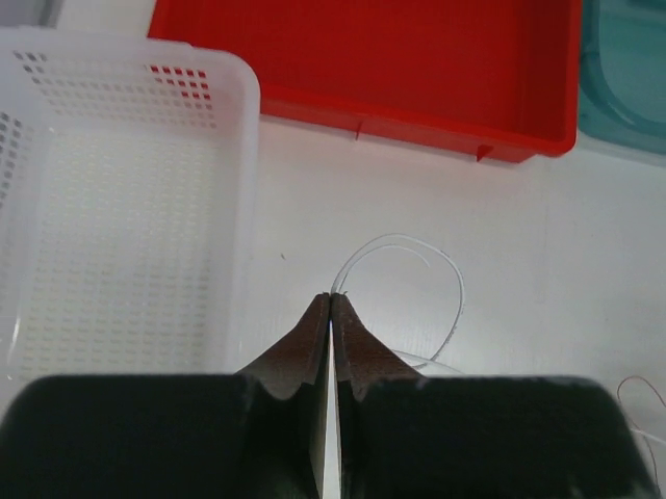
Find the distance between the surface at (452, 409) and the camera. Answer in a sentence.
From the viewpoint of this photo, the surface at (452, 409) is 0.029 metres away.
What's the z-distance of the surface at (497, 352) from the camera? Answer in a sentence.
From the look of it, the surface at (497, 352) is 0.442 metres from the camera.
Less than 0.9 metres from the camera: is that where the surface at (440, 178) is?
yes
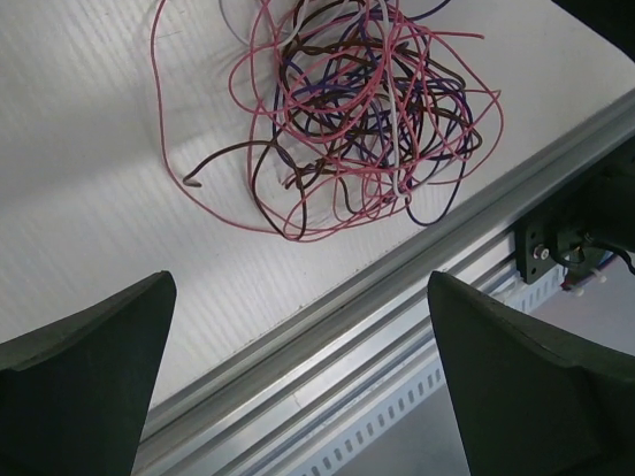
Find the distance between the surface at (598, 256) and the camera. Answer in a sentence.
From the viewpoint of this photo, the surface at (598, 256) is 0.472 metres away.
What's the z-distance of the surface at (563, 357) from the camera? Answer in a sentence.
From the look of it, the surface at (563, 357) is 0.078 metres from the camera.
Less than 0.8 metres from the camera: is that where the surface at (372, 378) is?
yes
